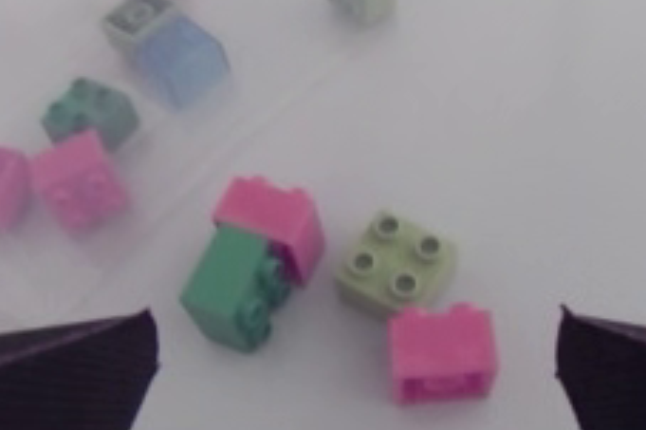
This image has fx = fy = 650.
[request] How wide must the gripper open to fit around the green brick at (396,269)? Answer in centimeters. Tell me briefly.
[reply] The true width of the green brick at (396,269) is 3.2 cm.
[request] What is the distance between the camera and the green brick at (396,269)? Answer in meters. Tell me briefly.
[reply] In camera coordinates, the green brick at (396,269) has a depth of 0.213 m.
